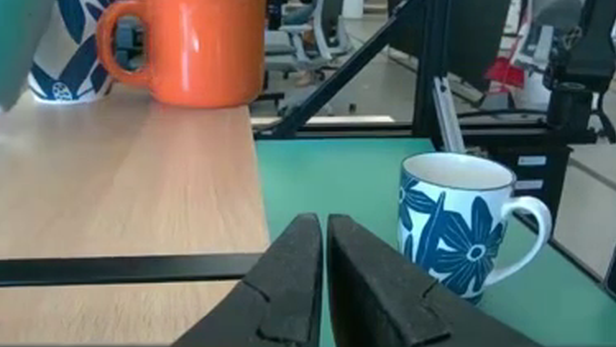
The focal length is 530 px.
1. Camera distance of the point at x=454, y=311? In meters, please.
0.068 m
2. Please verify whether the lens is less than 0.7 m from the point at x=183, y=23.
yep
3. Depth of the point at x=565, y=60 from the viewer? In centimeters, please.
71.7 cm
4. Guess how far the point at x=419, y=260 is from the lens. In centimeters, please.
41.3 cm
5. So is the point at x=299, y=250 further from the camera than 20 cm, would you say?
nope
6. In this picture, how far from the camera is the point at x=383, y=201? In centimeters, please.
61.4 cm
